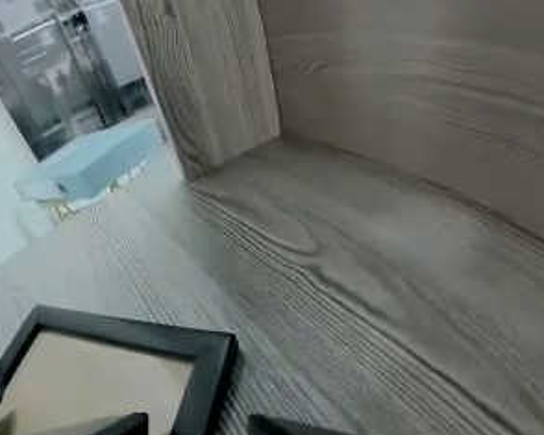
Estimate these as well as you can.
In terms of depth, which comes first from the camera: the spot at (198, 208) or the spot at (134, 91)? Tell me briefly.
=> The spot at (198, 208), it seems.
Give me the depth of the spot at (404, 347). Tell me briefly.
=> Maybe 5 in.
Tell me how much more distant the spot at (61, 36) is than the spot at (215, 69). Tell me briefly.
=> Approximately 71 in.
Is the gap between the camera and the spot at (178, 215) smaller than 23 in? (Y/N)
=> Y
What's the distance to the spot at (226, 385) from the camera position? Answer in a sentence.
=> I'd estimate 4 in.
